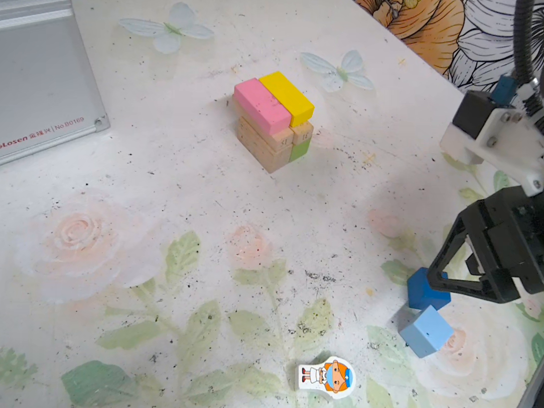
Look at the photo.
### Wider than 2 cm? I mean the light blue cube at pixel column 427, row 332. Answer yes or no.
Yes

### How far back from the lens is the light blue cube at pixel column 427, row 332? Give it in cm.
30.5 cm

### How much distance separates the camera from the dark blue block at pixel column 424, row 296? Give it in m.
0.326 m

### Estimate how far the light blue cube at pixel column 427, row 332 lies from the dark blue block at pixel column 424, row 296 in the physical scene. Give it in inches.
1.4 in

